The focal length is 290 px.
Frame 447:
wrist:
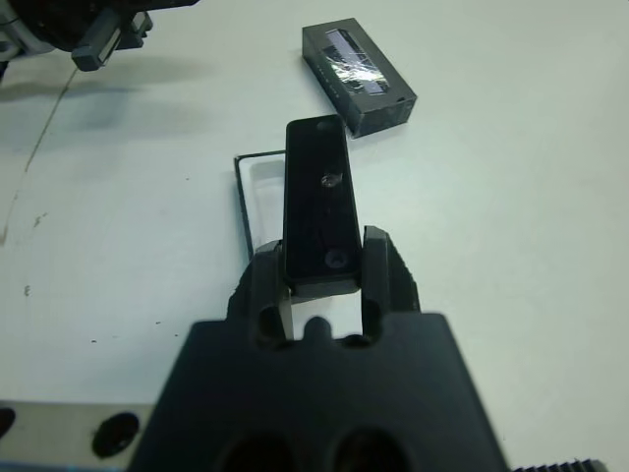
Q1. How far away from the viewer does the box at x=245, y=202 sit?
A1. 18.9 cm or so.

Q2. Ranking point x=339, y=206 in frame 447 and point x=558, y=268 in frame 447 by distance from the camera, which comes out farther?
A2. It would be point x=558, y=268 in frame 447.

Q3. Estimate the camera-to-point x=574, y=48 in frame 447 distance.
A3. Close to 32.8 cm.

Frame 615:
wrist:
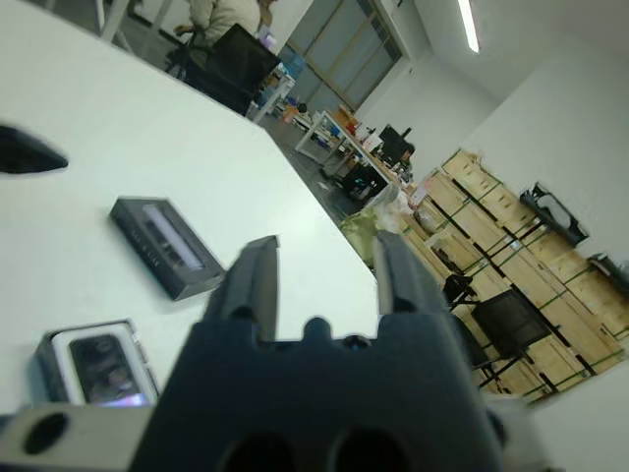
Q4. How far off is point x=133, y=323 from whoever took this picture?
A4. Estimated at 22.8 cm.

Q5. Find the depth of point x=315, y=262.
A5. That's 52.4 cm.

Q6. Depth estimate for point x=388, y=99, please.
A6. 497.9 cm from the camera.

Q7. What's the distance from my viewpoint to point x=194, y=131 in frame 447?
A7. 23.5 cm.

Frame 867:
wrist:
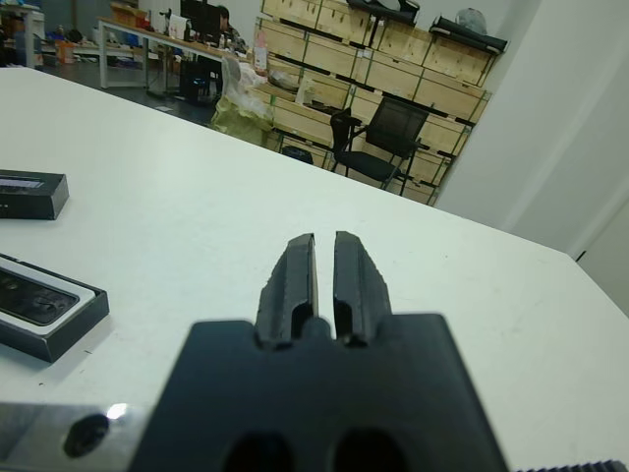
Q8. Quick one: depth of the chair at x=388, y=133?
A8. Maybe 234.9 cm.

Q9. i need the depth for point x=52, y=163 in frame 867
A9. That's 36.2 cm.

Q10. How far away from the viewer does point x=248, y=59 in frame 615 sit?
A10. Around 189.7 cm.

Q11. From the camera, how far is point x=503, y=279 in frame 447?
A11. Somewhere near 20.6 cm.

